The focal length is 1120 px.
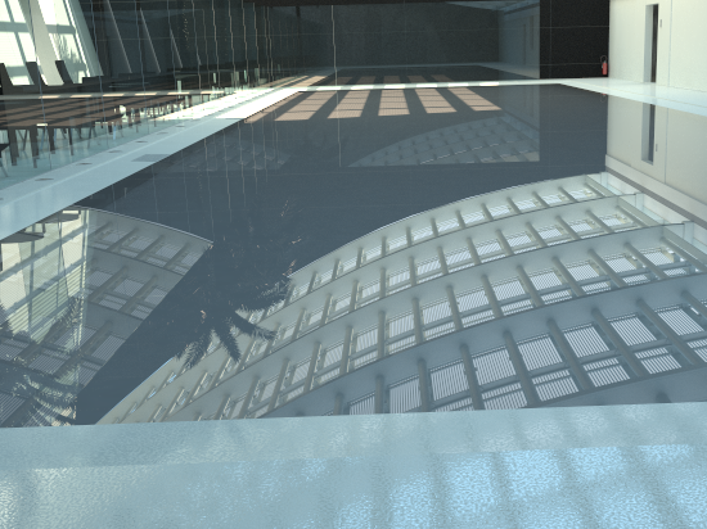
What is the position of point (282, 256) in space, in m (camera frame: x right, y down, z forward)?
(-0.48, -0.05, 7.82)

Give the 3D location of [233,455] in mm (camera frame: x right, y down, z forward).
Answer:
(-416, 659, 3861)

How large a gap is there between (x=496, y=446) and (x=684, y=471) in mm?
671

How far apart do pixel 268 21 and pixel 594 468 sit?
122 feet

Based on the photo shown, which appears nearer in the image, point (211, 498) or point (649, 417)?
point (211, 498)

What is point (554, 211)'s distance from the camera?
9.42 metres

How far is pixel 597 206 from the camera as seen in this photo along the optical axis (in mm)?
9623

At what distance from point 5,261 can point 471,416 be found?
484 cm

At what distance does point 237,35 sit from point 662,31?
12.0 m

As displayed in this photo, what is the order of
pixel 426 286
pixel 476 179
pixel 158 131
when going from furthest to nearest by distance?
1. pixel 158 131
2. pixel 476 179
3. pixel 426 286

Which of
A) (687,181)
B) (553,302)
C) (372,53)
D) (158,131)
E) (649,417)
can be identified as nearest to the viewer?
(649,417)

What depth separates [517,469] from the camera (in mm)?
3530

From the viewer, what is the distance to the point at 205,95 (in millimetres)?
25484

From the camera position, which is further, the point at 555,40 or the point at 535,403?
the point at 555,40

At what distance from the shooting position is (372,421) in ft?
13.8

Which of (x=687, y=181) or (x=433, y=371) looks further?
(x=687, y=181)

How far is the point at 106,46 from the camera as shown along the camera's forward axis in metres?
16.9

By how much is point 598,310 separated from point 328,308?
4.77 feet

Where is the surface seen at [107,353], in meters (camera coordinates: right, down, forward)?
(-1.16, 0.43, 5.41)

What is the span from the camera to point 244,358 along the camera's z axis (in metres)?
5.20

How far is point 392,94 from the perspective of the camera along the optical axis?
110 ft

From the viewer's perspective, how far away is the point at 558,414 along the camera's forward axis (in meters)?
4.18

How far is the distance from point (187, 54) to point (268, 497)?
68.7 feet
